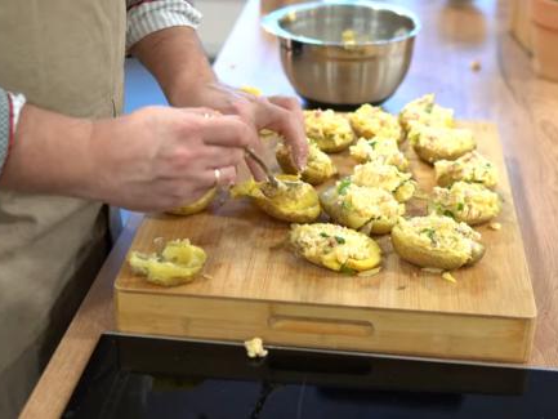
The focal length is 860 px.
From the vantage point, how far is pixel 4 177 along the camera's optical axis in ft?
2.93

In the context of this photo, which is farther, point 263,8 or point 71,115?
point 263,8

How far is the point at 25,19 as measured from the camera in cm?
102

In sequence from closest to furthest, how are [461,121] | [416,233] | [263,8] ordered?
[416,233] → [461,121] → [263,8]

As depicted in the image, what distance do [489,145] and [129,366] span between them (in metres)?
0.76

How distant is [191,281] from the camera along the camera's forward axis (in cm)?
105

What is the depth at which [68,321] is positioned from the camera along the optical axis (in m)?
1.25

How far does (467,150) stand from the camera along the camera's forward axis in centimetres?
142

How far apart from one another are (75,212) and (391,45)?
2.49 ft

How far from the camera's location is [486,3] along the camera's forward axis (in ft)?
8.29

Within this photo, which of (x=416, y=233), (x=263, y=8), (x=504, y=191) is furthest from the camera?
(x=263, y=8)

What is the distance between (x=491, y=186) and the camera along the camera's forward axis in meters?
1.30

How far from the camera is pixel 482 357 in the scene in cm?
102

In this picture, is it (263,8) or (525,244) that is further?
(263,8)

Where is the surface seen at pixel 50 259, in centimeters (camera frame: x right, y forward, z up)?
(-31, 117, -7)

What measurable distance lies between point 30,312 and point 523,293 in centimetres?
64

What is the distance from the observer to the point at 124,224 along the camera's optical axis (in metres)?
1.38

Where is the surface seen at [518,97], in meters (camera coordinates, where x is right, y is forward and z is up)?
(0.52, 1.89, 0.24)

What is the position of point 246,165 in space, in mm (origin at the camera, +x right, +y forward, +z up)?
(-49, 1322, 67)

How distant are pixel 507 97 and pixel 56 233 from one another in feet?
3.65

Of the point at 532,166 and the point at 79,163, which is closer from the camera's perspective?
the point at 79,163

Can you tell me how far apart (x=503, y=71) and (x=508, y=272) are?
1067 millimetres

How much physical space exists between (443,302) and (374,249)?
0.12 m
